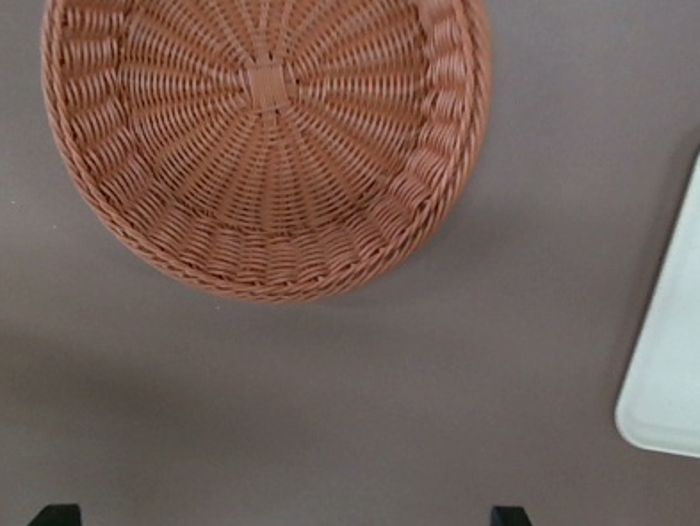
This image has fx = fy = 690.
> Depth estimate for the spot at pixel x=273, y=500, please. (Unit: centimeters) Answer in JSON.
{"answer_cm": 60.8}
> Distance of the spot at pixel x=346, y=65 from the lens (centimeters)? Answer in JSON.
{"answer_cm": 49.2}
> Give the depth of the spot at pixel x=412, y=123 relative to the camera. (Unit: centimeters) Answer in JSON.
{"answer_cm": 50.0}
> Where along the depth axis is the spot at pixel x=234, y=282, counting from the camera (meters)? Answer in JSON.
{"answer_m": 0.495}
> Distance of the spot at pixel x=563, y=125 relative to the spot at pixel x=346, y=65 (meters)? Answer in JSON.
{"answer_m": 0.162}
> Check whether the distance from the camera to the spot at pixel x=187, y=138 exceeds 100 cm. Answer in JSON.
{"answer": false}
